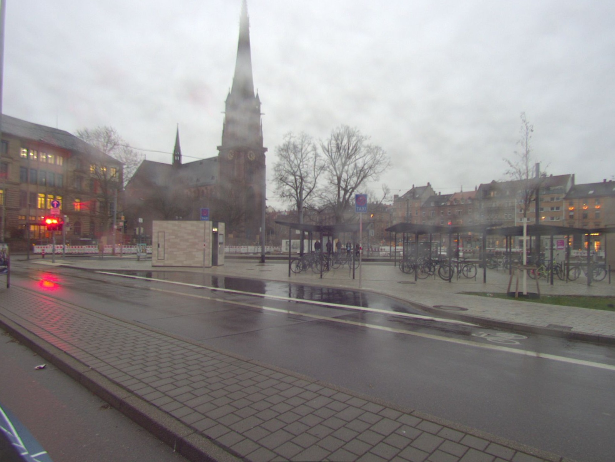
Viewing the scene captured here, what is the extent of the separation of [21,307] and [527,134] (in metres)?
14.6

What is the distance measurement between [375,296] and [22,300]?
350 inches

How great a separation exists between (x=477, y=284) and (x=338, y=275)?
266 inches

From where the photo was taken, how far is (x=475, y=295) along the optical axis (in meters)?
13.1

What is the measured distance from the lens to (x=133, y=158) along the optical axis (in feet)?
220

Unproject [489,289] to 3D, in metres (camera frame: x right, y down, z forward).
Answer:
(7.20, 2.23, 15.08)

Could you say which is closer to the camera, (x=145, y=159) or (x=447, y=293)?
(x=447, y=293)

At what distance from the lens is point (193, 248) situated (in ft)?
76.8

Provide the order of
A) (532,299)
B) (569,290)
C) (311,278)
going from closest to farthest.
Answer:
(532,299)
(569,290)
(311,278)

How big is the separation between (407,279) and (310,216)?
55681 mm

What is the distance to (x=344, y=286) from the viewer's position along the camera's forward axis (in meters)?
14.1

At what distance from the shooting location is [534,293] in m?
14.1

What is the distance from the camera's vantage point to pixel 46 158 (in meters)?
75.0

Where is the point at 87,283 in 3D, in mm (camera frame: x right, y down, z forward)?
(-8130, 1889, 14292)

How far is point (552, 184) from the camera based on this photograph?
38.8 ft

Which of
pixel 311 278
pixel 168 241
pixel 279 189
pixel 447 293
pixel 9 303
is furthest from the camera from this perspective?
pixel 279 189

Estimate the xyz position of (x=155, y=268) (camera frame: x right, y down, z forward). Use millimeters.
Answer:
(-9359, 2214, 23684)

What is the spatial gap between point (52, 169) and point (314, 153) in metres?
52.4

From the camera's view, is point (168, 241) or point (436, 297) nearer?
point (436, 297)

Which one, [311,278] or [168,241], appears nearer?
[311,278]

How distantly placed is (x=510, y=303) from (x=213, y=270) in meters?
16.4

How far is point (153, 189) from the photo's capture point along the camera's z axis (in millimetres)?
68395

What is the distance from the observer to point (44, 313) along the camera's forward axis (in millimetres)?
7230
